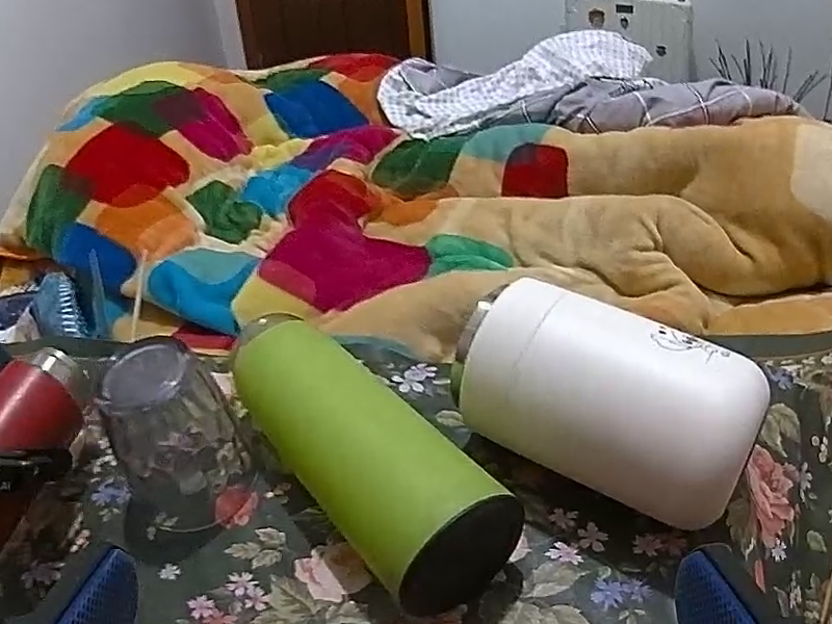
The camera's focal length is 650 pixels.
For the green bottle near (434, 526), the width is 0.060 meters.
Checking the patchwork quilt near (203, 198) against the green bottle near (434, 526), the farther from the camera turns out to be the patchwork quilt.
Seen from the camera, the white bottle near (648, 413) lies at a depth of 0.251 meters.
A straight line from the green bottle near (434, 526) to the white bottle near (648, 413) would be 0.099 meters long.
